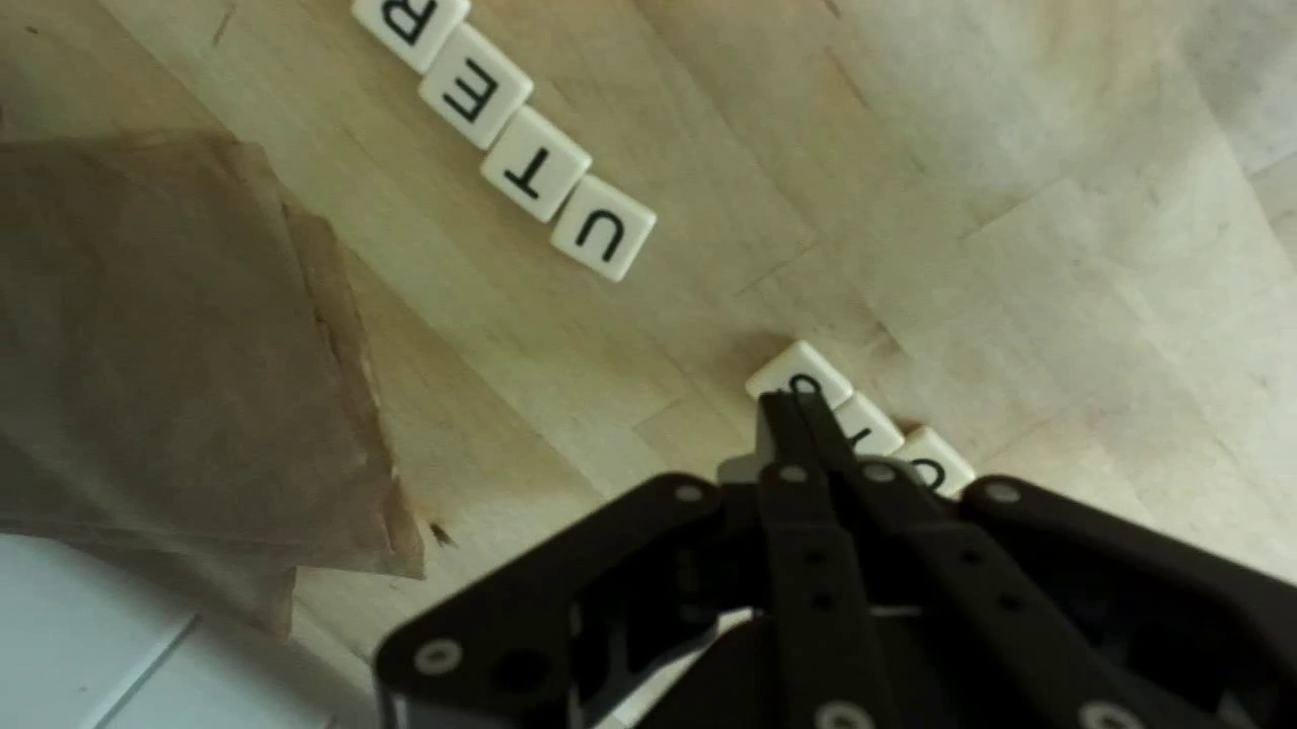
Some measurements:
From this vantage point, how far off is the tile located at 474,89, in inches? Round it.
6 inches

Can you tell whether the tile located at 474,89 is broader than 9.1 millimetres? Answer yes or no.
Yes

